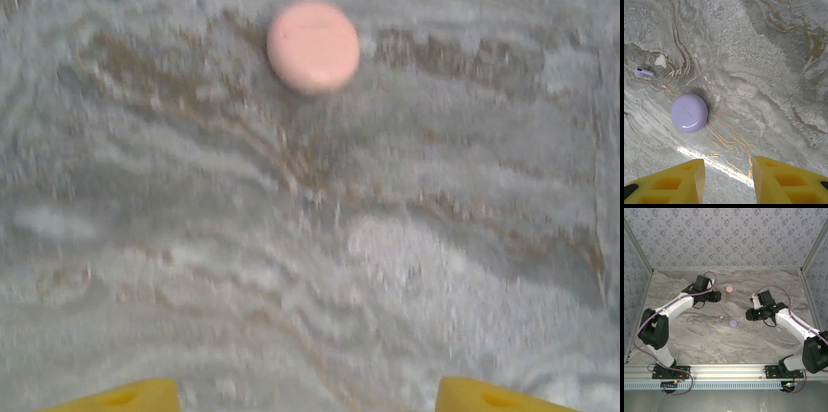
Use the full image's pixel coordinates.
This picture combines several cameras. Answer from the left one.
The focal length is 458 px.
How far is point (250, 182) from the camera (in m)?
0.229
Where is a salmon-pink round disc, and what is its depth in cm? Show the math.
Location: (313, 45)
Edges: (267, 46), (359, 46)
Span in the image = 359 - 267 = 92 px
True span: about 4.9 cm
Depth = focal length * true span / span in the image = 458 * 4.9 / 92 = 24.4 cm
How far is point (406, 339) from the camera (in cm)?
23.4
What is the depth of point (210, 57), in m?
0.236
